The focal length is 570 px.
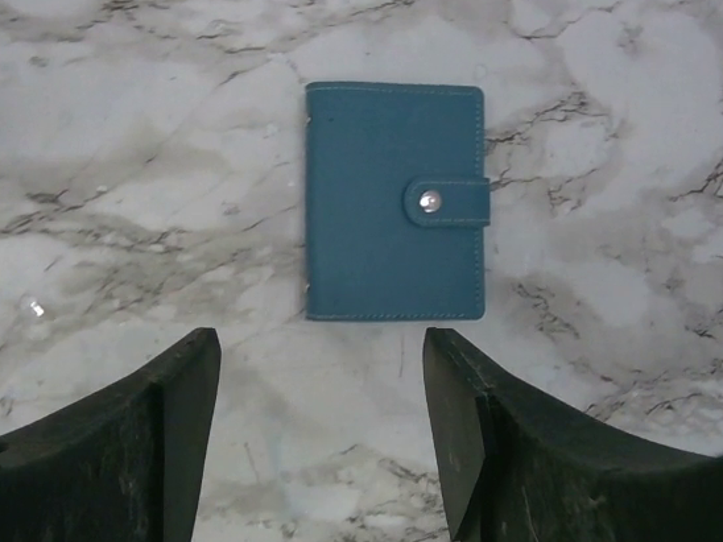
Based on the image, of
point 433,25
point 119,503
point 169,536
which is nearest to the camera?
point 119,503

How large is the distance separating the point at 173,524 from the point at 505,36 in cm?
25.4

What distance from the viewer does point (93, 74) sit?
0.819 feet

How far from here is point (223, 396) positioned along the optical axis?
256 mm

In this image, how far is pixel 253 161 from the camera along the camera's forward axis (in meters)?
0.258

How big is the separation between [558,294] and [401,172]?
0.098 meters

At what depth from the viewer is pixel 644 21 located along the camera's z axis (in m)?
0.283

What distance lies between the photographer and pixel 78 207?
24.8cm

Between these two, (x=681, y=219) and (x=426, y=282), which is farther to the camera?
(x=681, y=219)

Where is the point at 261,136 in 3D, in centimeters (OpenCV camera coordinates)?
(-4.5, -6.1, 25.9)

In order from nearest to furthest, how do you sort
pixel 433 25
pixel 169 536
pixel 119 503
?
pixel 119 503, pixel 169 536, pixel 433 25

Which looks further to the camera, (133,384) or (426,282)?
(426,282)

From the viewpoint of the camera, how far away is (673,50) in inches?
11.21

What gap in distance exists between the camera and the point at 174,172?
25.4 centimetres

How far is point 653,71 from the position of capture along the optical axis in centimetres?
28.3

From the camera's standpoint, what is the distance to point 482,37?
27.2 cm

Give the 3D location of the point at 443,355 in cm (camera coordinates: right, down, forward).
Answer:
(1.8, 1.9, 12.8)

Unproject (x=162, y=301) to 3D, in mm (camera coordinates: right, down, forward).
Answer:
(-89, 14, 253)

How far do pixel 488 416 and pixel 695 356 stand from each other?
0.799ft

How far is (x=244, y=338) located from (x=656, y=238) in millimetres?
205

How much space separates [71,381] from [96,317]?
30 mm

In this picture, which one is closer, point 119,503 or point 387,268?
point 119,503

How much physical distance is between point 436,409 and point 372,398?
12.7cm
